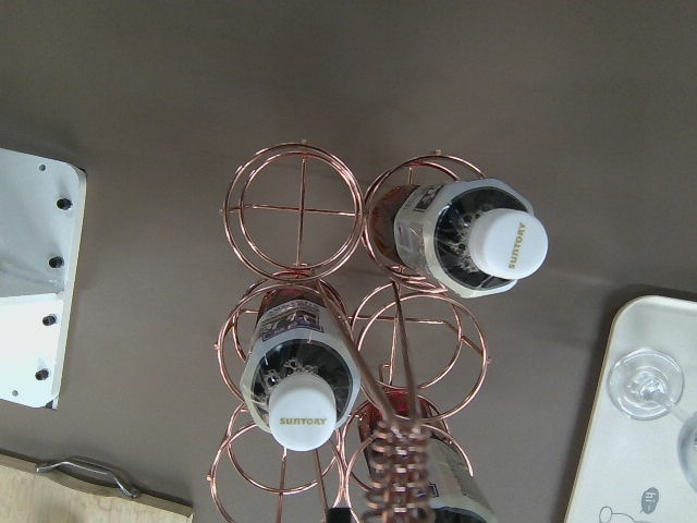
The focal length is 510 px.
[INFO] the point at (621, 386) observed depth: 0.47 meters.
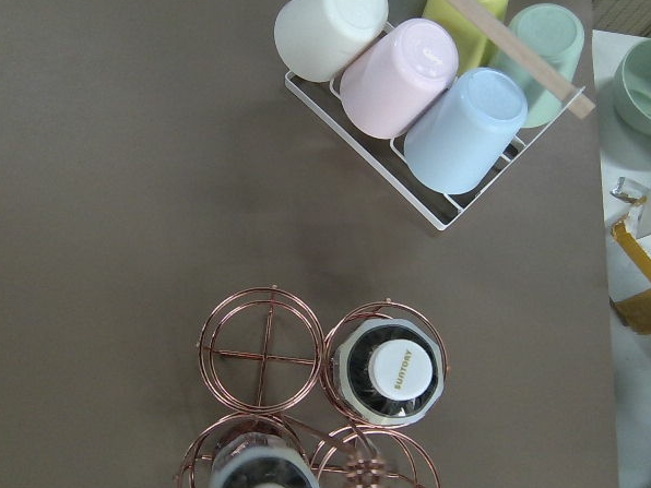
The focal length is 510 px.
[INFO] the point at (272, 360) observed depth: 0.46 meters.
